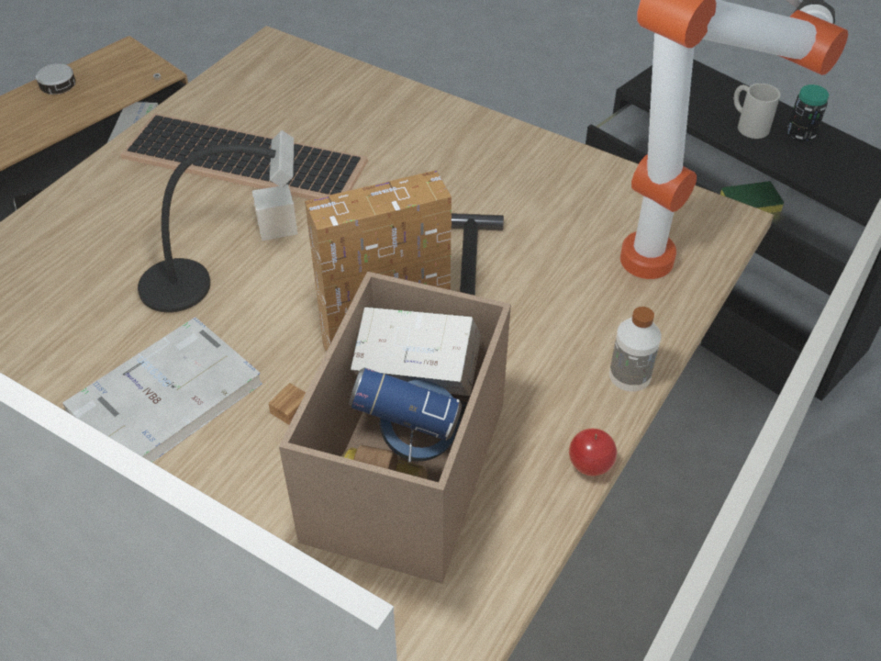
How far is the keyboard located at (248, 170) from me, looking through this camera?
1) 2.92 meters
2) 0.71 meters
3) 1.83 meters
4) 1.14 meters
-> 3)
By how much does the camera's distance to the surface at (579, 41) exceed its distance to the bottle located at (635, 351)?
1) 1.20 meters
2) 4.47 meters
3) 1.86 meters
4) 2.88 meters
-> 3)
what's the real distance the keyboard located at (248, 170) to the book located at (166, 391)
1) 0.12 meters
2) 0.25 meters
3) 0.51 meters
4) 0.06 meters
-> 3)
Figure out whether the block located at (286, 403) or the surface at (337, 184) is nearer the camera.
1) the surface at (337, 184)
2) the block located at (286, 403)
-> 2)
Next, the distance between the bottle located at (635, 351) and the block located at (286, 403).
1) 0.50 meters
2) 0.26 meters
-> 1)
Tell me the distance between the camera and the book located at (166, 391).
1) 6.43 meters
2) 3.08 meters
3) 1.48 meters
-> 3)
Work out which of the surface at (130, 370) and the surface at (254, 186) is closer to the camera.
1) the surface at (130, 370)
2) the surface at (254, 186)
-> 1)
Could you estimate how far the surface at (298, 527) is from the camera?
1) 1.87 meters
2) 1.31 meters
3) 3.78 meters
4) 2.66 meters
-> 2)
